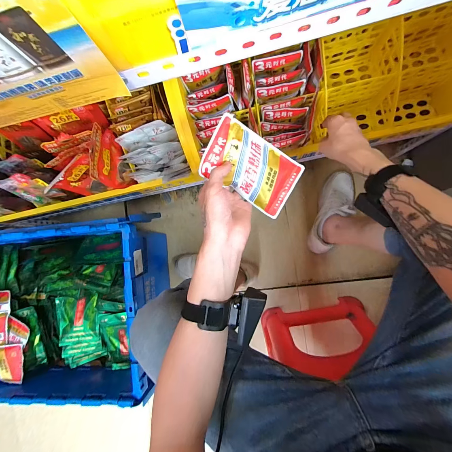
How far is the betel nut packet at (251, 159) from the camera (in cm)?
36.7
